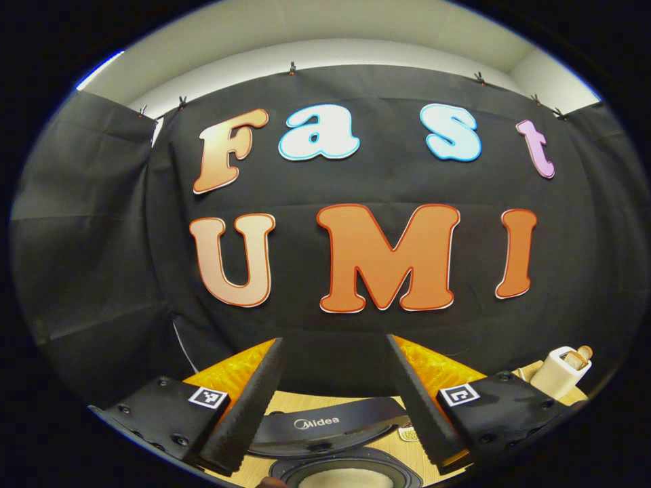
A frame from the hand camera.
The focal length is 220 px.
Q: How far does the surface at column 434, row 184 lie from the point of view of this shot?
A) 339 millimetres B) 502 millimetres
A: B
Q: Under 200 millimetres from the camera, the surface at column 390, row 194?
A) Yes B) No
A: B
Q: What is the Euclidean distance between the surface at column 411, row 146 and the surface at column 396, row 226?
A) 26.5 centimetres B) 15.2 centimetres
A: A
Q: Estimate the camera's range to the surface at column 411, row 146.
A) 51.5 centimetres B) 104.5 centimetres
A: A
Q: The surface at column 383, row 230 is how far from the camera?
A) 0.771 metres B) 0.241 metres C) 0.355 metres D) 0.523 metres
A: D
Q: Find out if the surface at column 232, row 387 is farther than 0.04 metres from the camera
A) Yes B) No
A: A
